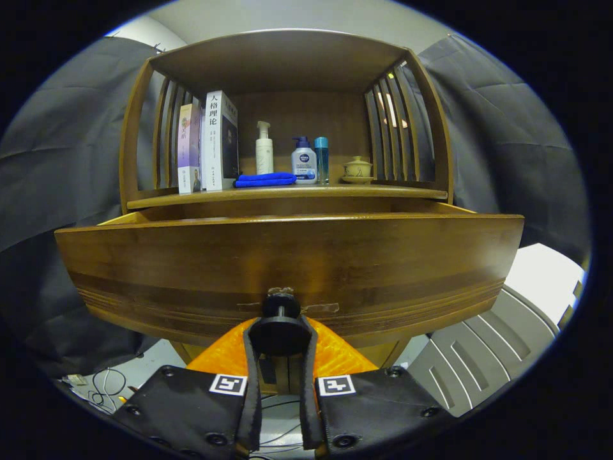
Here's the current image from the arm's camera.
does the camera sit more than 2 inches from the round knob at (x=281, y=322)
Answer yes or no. Yes
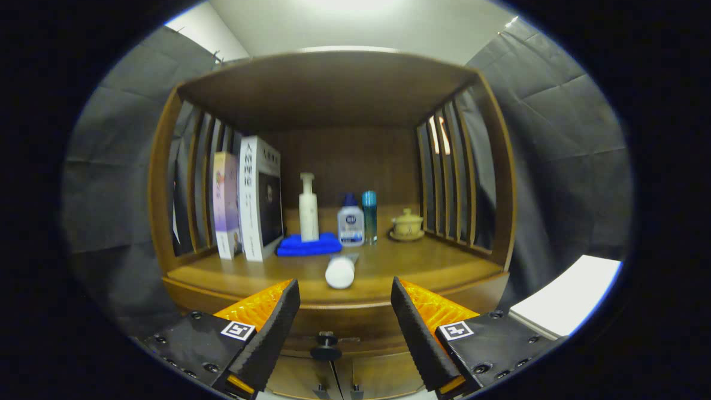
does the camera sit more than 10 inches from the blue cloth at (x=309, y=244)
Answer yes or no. Yes
